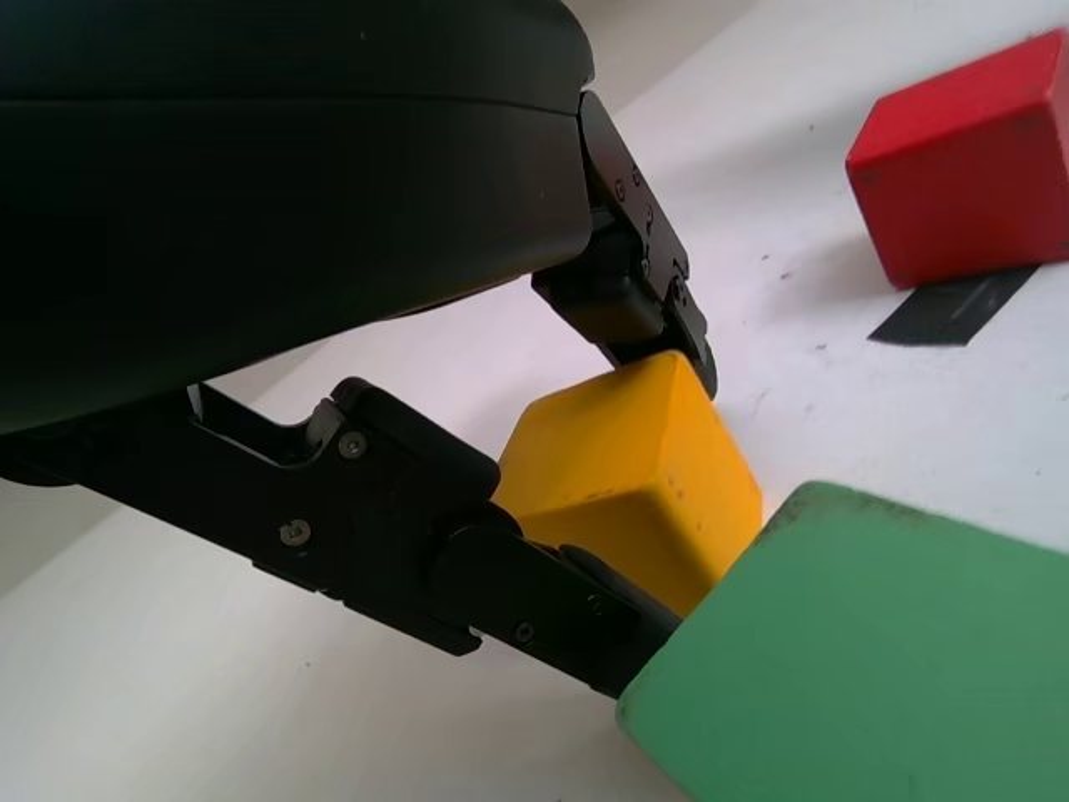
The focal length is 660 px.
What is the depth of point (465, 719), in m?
0.173
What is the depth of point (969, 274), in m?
0.189
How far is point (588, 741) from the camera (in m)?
0.148
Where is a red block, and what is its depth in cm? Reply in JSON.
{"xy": [969, 159], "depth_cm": 16.6}
